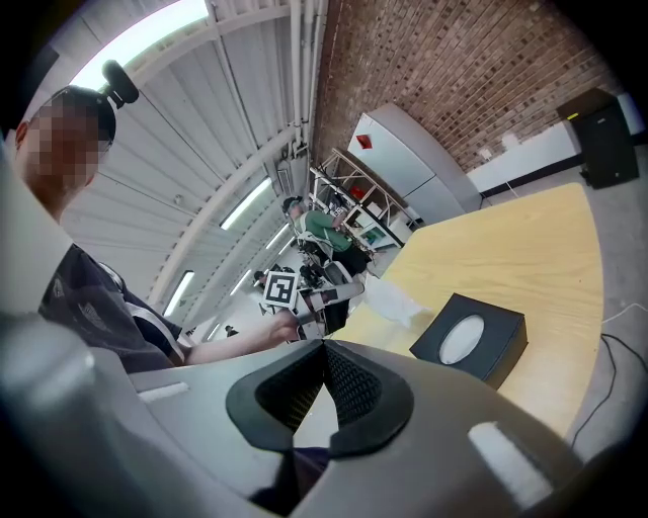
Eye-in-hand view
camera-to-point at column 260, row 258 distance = 4.42 m
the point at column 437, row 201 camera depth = 1.26 m
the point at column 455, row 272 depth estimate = 0.30 m
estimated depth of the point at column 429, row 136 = 1.12 m
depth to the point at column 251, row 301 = 4.19 m
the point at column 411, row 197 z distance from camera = 1.48 m
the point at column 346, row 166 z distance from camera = 2.55 m
